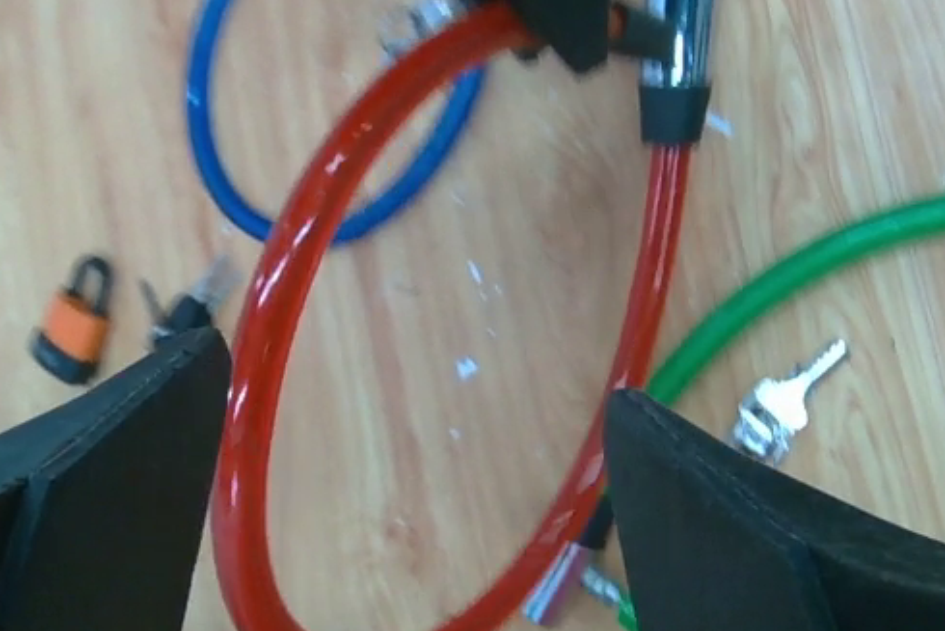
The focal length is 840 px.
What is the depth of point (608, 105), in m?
0.326
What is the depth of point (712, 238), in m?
0.304
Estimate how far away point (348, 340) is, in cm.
39.6
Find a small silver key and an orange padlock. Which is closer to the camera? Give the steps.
Small silver key: pixel (770, 421), depth ≈ 28.9 cm
Orange padlock: pixel (66, 344), depth ≈ 48.3 cm
Compare the depths: 28.9 < 48.3
Closer to the camera: small silver key
